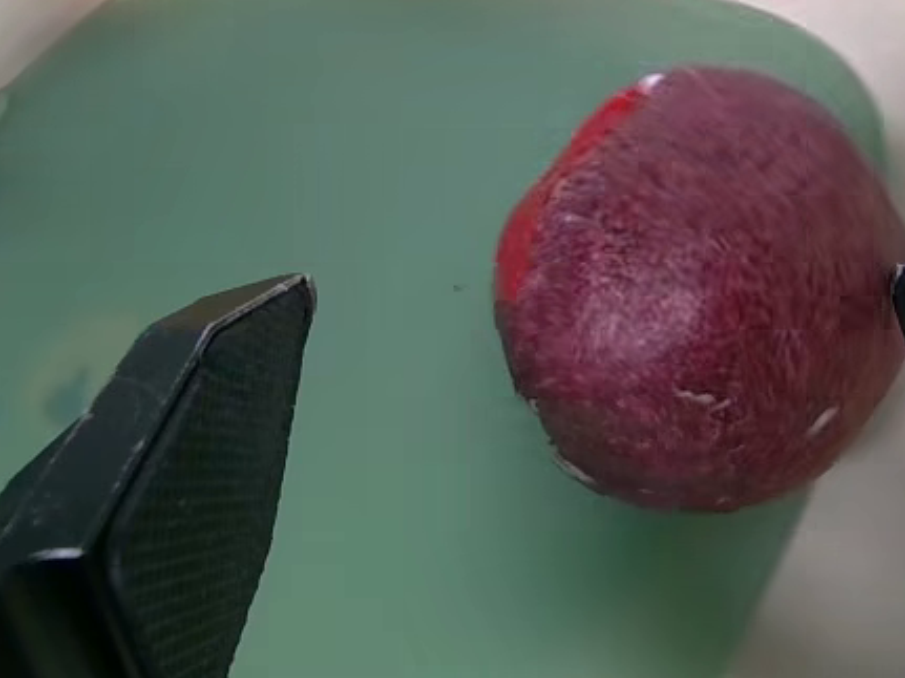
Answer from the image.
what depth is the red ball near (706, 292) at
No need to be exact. Roughly 0.09m.
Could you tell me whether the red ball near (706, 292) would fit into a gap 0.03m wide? No.
